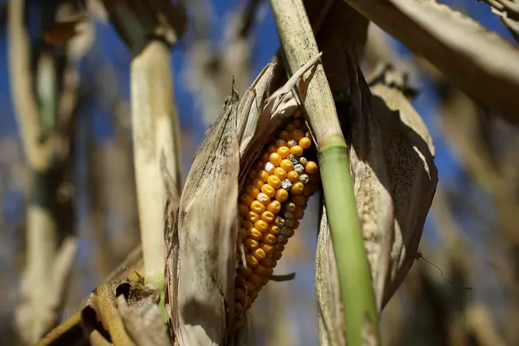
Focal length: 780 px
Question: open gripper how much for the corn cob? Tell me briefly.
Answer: 1.7 in

